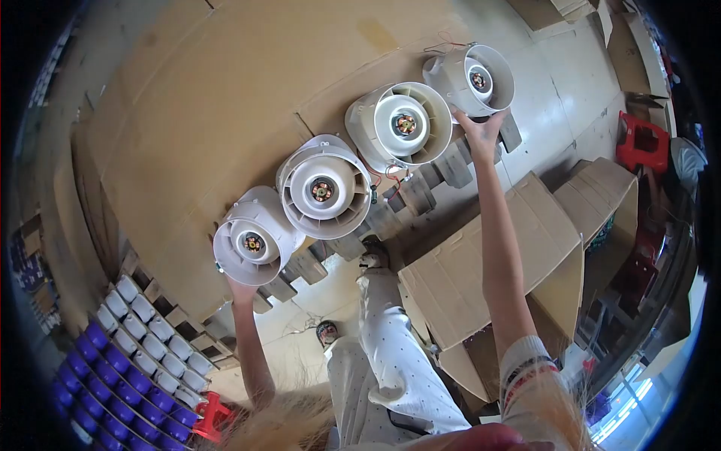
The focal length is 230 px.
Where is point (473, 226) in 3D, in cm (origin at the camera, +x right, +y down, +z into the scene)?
(25.5, 0.5, 47.4)

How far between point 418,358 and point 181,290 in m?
0.570

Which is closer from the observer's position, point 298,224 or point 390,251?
point 298,224

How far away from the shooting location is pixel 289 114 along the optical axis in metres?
0.330

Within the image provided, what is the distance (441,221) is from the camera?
29.46 inches

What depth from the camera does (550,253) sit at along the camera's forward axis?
37.2cm

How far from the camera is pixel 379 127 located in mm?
301

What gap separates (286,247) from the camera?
1.100 feet

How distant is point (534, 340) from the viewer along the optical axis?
176mm

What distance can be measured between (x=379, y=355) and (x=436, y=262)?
231mm

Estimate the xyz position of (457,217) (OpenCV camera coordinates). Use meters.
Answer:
(0.323, -0.022, 0.715)

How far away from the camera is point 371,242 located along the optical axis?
0.801m

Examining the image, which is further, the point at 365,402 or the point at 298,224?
the point at 365,402

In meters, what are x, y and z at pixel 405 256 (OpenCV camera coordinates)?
(0.158, 0.112, 0.782)

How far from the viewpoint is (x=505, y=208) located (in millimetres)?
320

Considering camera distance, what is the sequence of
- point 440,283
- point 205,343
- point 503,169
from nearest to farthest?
point 440,283 < point 503,169 < point 205,343

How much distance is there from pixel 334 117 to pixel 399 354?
427 millimetres

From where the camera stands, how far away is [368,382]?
1.516 ft

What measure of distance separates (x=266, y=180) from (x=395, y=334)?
360 mm

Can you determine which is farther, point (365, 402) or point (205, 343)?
point (205, 343)

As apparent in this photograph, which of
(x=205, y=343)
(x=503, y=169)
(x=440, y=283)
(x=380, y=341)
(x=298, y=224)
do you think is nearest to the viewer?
(x=298, y=224)

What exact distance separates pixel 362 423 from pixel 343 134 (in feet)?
1.908

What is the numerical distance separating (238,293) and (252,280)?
55 mm
